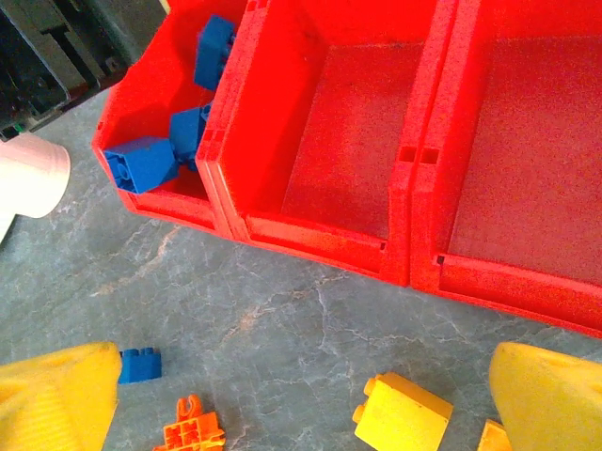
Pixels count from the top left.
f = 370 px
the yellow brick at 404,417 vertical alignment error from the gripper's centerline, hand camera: 10 cm down.
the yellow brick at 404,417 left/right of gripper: Right.
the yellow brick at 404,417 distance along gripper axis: 5 cm.
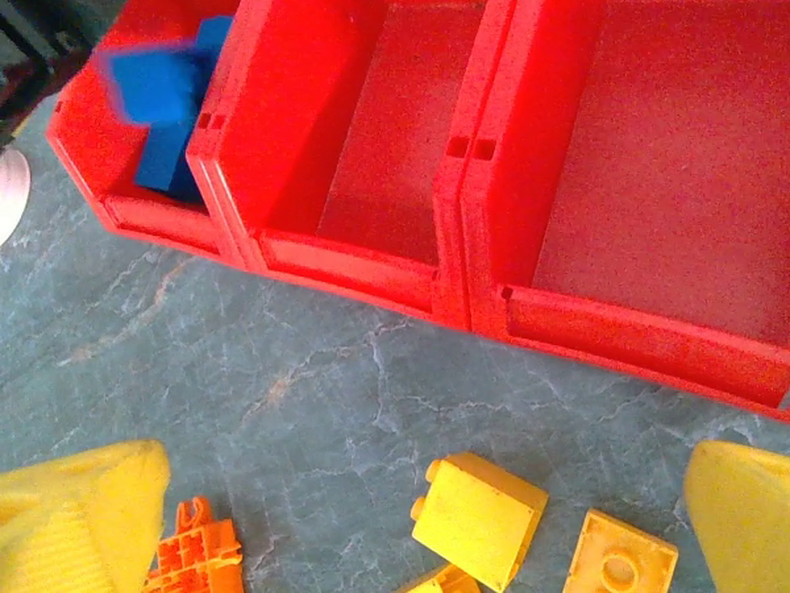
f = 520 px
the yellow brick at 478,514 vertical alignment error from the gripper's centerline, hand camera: 9 cm down.
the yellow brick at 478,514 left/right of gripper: Right.
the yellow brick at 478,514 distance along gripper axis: 6 cm.
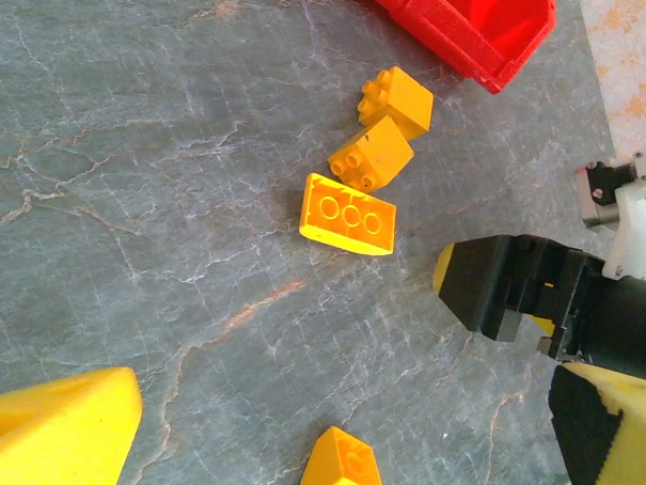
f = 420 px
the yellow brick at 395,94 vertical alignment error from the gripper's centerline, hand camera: 3 cm up.
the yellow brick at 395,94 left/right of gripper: Right.
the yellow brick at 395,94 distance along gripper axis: 22 cm.
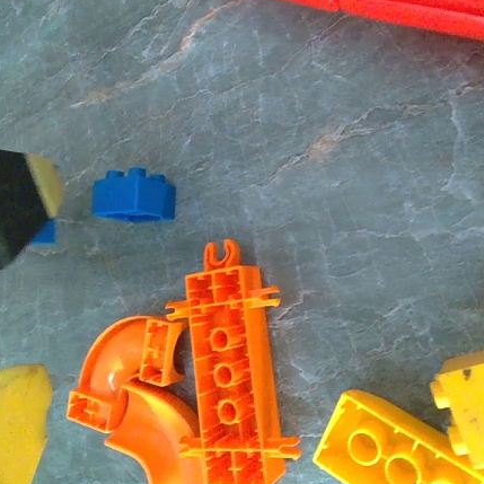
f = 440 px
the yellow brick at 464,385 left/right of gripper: Right.
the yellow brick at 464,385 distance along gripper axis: 4 cm.
